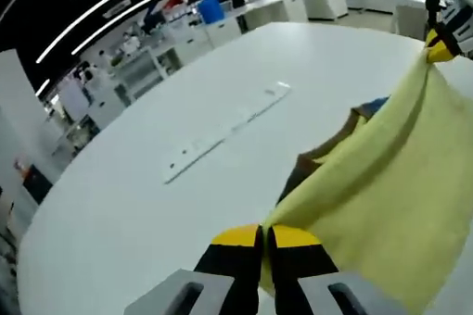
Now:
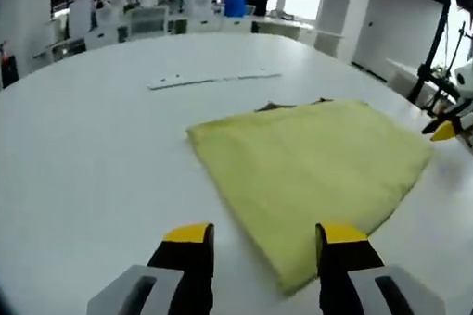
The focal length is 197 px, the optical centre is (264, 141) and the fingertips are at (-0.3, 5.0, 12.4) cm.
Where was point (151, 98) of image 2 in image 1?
[171, 193]
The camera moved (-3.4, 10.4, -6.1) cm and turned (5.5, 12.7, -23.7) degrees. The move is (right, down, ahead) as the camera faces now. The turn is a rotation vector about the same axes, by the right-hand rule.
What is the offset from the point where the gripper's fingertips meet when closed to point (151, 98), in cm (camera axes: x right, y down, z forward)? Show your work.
Match in image 1: (171, 193)
Lens distortion: too large to triangulate
Depth by eye ≈ 27.8 cm
Right of the camera ≈ -18.4 cm
Down from the camera ≈ -7.0 cm
Offset = (right, down, depth) − fingertips = (-18.4, -7.0, 27.8) − (-0.3, 5.0, 12.4) = (-18.1, -12.0, 15.4) cm
Would closing now pinch that exact spot? no
